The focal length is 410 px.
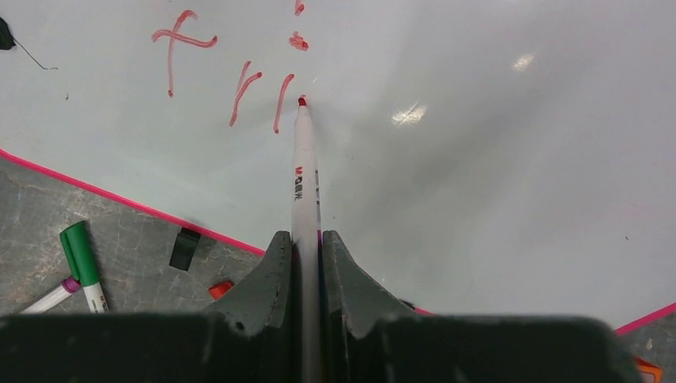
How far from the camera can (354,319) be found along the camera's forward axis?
72 millimetres

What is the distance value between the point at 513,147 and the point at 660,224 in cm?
8.9

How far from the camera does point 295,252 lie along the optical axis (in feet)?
0.383

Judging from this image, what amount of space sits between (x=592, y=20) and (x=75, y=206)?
29.5 cm

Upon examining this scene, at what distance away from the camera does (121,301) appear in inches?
10.56

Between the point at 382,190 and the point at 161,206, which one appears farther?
the point at 161,206

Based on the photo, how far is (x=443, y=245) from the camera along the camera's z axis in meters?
0.236

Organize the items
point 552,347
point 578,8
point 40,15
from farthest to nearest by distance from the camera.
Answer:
point 40,15
point 578,8
point 552,347

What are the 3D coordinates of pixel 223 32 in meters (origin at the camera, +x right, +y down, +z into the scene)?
(-0.048, -0.066, 0.166)

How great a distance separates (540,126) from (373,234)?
103 mm

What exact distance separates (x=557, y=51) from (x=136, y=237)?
26.1cm

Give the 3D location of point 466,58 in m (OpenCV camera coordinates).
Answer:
(0.050, -0.052, 0.162)

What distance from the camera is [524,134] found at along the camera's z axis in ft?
0.596

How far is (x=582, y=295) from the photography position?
24.8 cm

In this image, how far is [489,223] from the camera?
0.220m

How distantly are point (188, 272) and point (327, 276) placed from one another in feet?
0.689

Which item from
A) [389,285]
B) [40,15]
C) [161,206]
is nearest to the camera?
[40,15]

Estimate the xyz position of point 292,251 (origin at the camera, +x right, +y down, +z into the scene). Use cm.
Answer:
(-1.3, 1.7, 11.8)

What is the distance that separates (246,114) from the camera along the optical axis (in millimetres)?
192

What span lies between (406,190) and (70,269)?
0.714ft

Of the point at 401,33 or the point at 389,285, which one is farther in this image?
the point at 389,285

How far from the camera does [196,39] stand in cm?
16.9

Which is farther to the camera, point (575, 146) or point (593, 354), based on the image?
point (575, 146)
